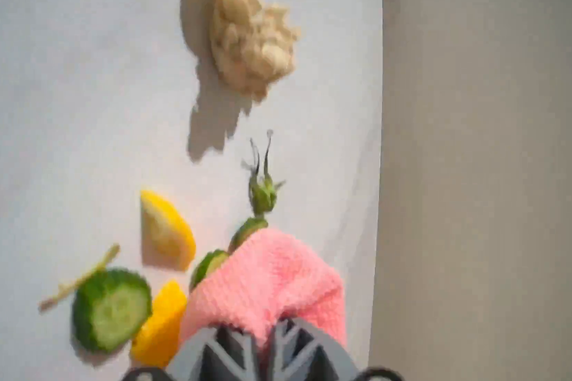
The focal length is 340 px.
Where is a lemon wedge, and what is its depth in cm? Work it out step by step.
Location: (166, 237)
Edges: (150, 241), (181, 216)
Size in pixels = sqrt((181 - 150)**2 + (241 - 216)**2) = 40 px
Actual size ~ 1.4 cm
Distance = focal length * actual size / size in pixels = 340 * 1.4 / 40 = 11.9 cm
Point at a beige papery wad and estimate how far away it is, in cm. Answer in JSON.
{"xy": [252, 38], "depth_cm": 13.1}
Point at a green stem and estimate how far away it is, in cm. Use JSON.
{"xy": [262, 191], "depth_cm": 18.6}
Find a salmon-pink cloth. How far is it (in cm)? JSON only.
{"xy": [262, 282], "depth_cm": 11.3}
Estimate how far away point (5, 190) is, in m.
0.072
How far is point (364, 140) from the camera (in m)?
0.517
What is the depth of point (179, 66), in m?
0.126
